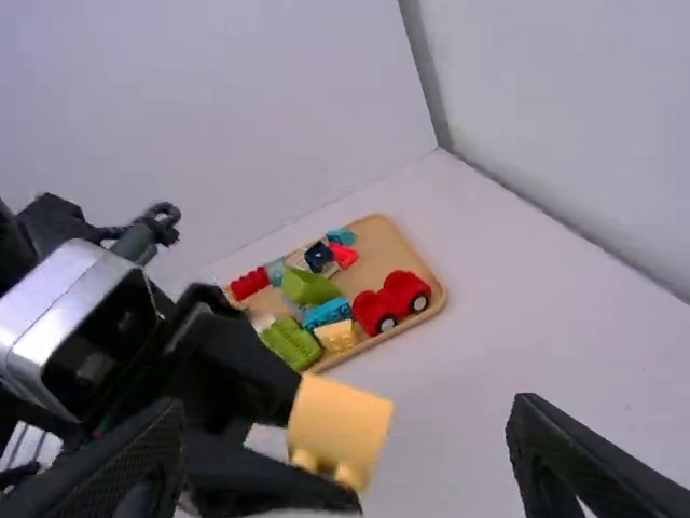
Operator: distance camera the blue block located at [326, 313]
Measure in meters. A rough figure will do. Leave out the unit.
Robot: 0.53
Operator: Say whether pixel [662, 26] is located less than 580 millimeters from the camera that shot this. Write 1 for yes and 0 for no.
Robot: 1
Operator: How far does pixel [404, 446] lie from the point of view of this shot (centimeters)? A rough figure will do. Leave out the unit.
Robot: 40
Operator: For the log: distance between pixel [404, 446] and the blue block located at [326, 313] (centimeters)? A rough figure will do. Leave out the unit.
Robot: 19
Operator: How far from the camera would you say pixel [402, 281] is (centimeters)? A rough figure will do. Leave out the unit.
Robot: 53
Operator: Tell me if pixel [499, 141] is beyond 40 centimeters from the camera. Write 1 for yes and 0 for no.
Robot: 1
